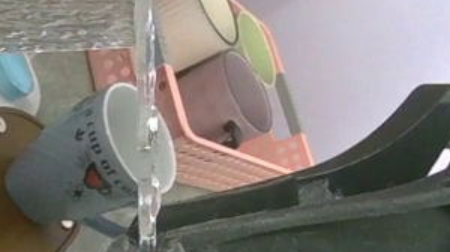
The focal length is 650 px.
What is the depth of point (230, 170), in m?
0.608
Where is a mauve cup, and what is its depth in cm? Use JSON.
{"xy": [221, 86], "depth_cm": 60.0}
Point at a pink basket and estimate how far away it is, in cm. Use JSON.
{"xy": [213, 167], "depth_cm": 59.1}
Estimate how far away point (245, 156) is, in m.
0.576
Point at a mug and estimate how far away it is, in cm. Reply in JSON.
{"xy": [71, 176], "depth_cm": 35.8}
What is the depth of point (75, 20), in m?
0.180
